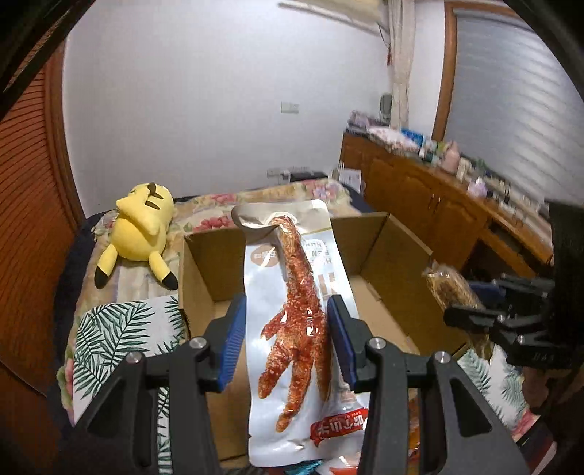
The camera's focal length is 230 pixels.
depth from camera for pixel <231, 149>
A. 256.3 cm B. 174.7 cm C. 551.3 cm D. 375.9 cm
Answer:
B
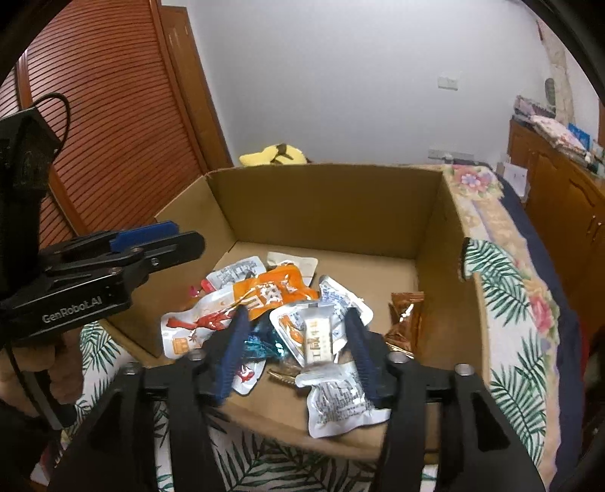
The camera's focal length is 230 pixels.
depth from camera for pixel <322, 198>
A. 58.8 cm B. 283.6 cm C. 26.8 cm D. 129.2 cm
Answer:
C
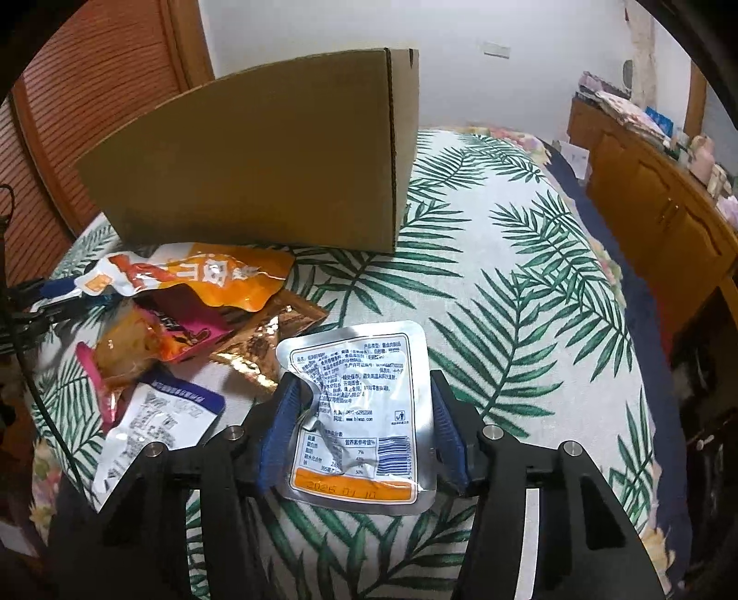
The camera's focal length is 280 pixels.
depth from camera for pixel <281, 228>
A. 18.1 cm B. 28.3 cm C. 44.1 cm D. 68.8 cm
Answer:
A
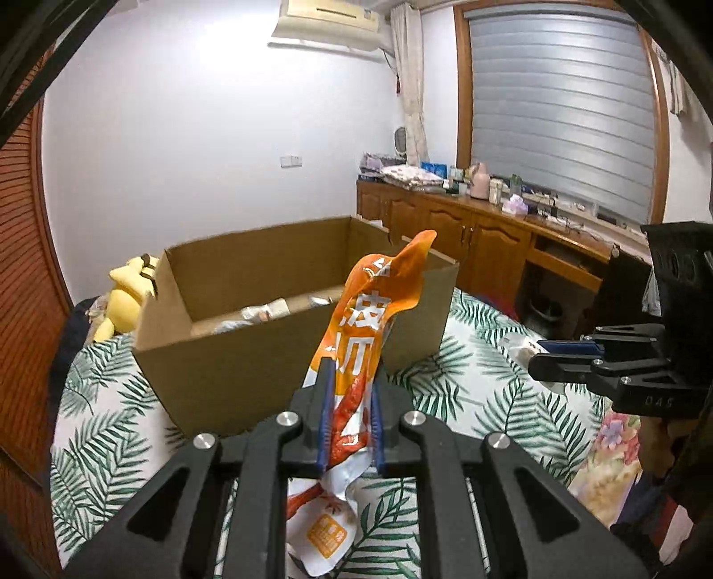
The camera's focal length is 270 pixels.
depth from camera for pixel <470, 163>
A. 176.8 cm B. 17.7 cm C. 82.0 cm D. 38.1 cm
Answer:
A
